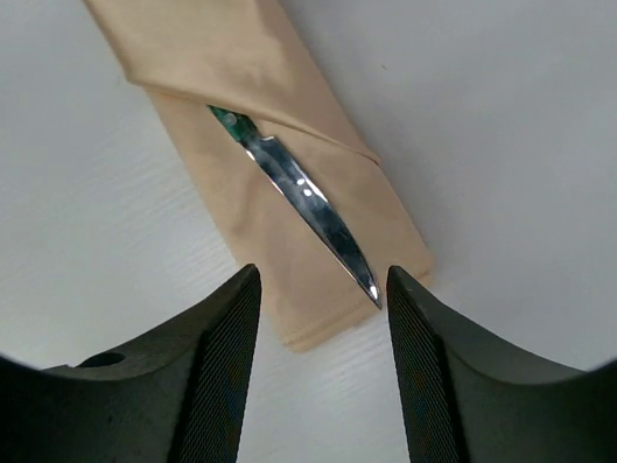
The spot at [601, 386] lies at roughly 0.037 meters from the camera.
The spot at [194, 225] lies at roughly 0.270 meters from the camera.
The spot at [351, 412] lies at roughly 0.275 meters from the camera.
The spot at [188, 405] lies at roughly 0.076 meters from the camera.
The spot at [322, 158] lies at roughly 0.234 meters from the camera.
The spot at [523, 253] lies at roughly 0.259 meters from the camera.
